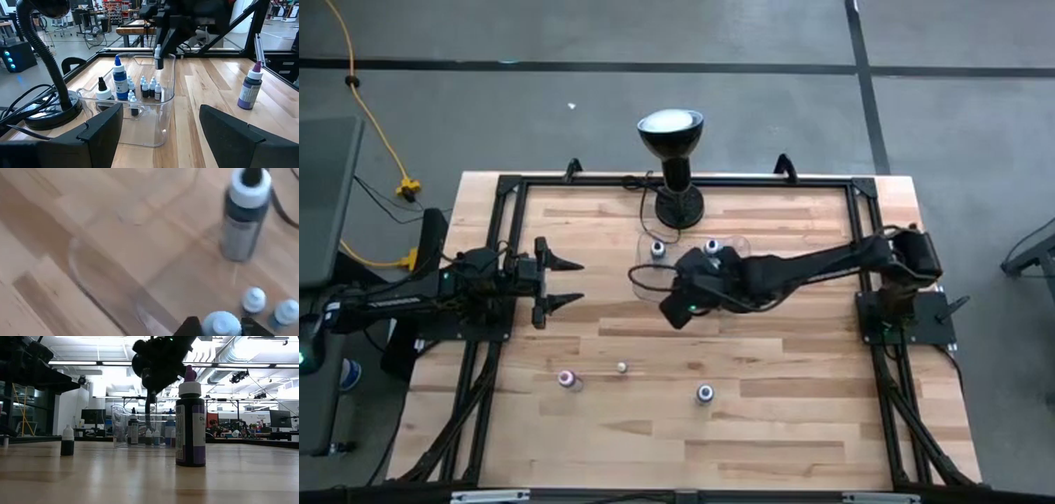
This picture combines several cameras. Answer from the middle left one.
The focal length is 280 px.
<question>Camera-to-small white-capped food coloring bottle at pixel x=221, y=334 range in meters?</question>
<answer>0.087 m.</answer>
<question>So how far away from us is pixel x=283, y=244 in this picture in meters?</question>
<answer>0.267 m.</answer>
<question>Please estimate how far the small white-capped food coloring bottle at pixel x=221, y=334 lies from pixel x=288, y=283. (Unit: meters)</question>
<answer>0.195 m.</answer>
